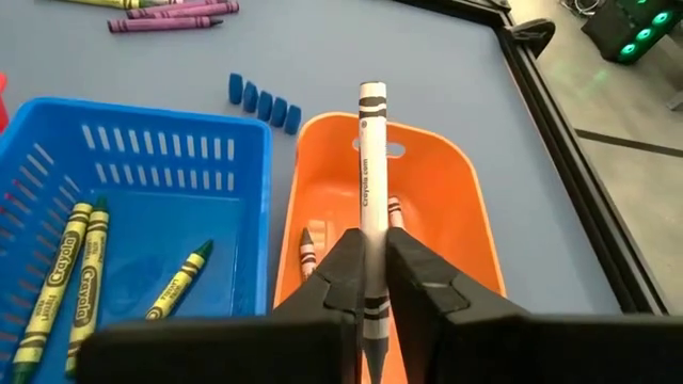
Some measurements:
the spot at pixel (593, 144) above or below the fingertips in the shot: Above
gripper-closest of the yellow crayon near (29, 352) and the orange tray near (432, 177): The orange tray
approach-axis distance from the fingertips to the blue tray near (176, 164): 9.2 centimeters
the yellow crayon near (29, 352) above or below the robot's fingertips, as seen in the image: Below
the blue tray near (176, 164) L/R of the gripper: Left
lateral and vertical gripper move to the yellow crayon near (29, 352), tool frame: 14.1 centimeters to the left, 5.8 centimeters down
